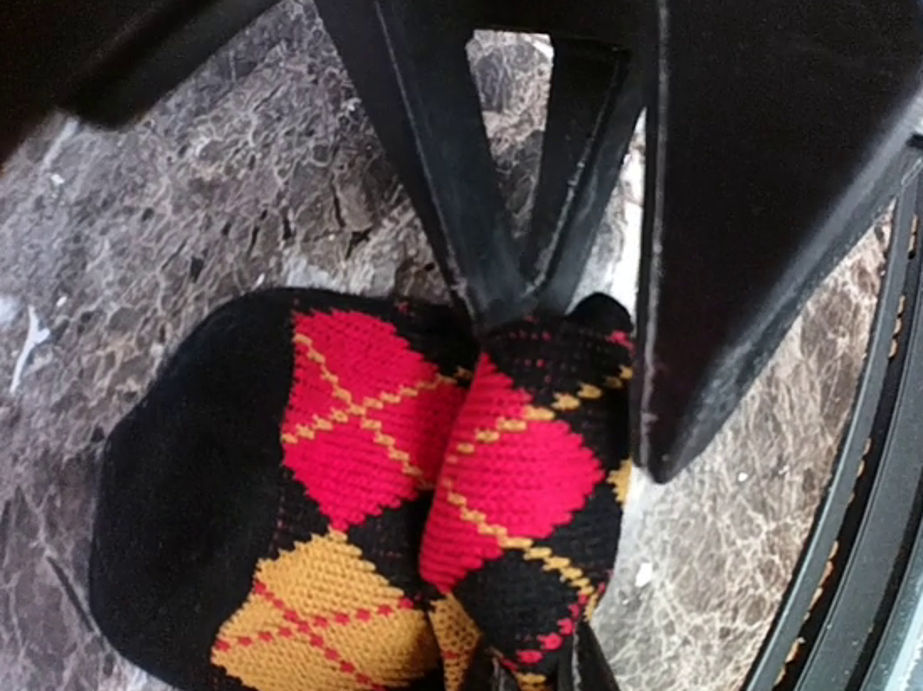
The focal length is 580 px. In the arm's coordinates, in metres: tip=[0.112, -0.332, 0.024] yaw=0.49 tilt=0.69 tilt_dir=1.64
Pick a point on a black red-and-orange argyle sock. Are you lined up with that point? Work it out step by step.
Black red-and-orange argyle sock: pixel (271, 469)
Where the gripper would land if lowered vertically: (536, 643)
Gap right in the picture ~ -0.044 m
Gap up in the picture ~ 0.030 m
Picture right, in the arm's axes = (cos(yaw), sin(yaw)) = (cos(0.49), sin(0.49)) = (0.882, 0.471)
Picture up, in the arm's axes = (-sin(yaw), cos(yaw)) = (-0.471, 0.882)
Move = gap right * picture right + gap up * picture up = -0.044 * (0.882, 0.471) + 0.030 * (-0.471, 0.882) = (-0.053, 0.006) m
Goal = tip + move = (0.112, -0.332) + (-0.053, 0.006) = (0.059, -0.326) m
Length of the move = sqrt((-0.053)**2 + 0.006**2) = 0.053 m
Lined up (within 0.02 m)? 0.053 >= 0.02, so no
